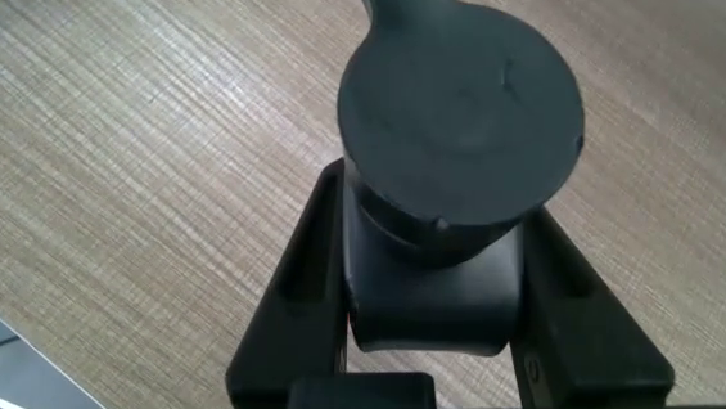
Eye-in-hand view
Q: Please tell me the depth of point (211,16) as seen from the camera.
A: roughly 0.194 m
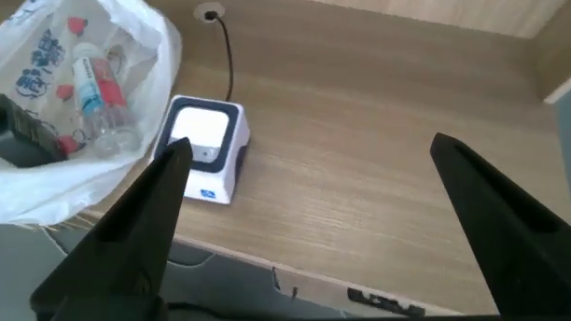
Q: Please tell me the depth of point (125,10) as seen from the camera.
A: roughly 0.454 m
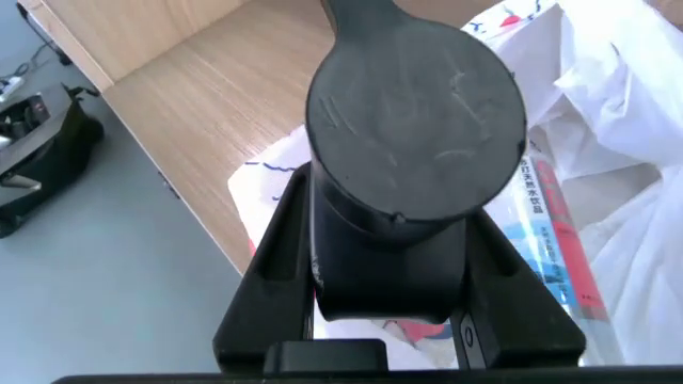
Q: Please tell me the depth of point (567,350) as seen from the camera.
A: roughly 0.068 m
